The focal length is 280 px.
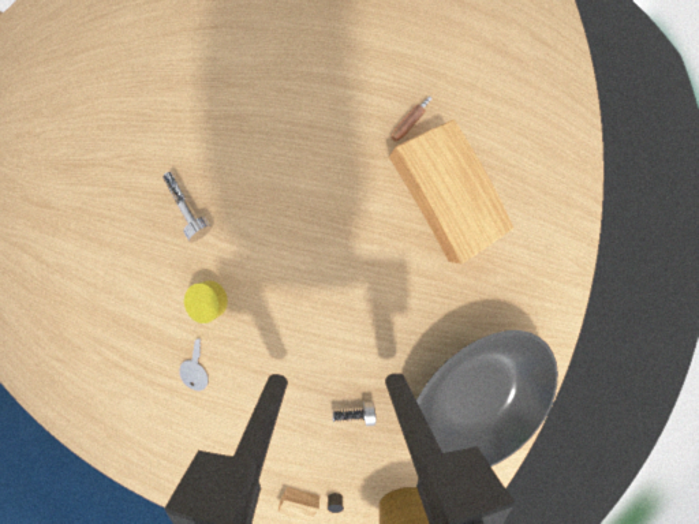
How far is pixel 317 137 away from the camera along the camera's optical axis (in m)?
0.18

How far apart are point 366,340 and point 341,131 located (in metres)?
0.14

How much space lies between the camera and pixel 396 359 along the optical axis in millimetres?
190

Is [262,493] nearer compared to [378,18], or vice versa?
[378,18]

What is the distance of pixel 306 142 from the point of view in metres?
0.18

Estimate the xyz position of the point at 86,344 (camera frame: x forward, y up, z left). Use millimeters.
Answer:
(179, -80, 254)

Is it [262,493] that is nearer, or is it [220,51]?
[220,51]

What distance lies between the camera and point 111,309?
0.18 m

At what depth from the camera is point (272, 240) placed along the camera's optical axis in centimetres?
18.1

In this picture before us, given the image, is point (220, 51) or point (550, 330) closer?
point (220, 51)

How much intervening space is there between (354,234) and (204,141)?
13.1 centimetres

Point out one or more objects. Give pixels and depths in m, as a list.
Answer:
- bolt [354,415]: 0.180 m
- key [194,370]: 0.181 m
- block [452,191]: 0.160 m
- cap [205,302]: 0.166 m
- bowl [492,395]: 0.193 m

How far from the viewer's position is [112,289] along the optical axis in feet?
0.58

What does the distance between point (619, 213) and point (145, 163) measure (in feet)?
7.07

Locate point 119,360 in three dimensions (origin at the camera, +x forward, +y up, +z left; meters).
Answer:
(0.181, -0.089, 0.206)

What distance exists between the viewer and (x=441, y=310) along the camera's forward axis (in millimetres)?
190

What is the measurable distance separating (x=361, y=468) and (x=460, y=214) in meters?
0.22

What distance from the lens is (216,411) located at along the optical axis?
0.19 m
